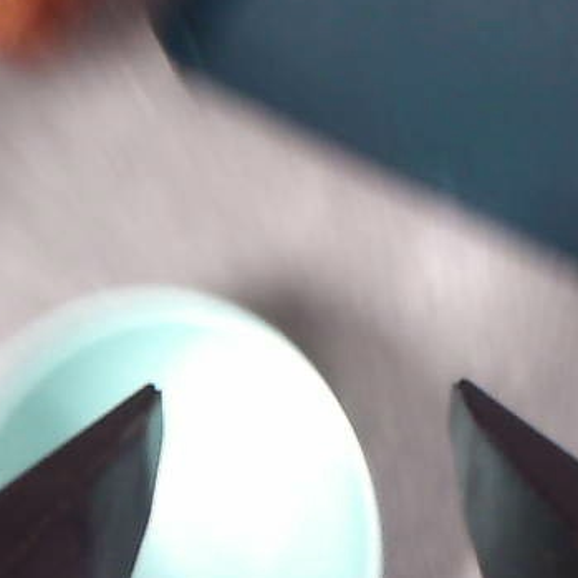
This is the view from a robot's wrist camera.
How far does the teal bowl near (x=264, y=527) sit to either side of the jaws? Something like 1.3 centimetres to the left.
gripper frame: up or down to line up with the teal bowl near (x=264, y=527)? You'd move down.
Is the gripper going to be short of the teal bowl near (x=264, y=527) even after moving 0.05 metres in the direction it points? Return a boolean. true
